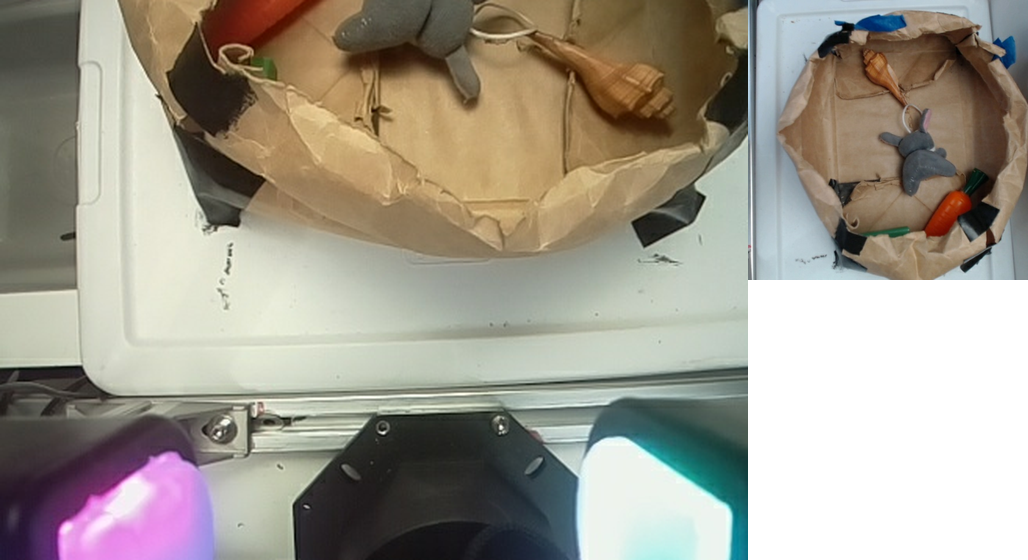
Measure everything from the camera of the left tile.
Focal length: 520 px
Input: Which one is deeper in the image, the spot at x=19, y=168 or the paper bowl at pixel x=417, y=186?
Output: spot at x=19, y=168
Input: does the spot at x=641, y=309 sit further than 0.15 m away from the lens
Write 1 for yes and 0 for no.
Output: 1
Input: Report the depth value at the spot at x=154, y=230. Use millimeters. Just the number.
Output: 280
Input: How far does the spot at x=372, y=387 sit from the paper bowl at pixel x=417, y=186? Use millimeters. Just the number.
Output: 147
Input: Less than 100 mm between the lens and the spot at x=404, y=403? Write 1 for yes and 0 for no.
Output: 0
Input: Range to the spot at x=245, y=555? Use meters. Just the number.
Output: 0.27
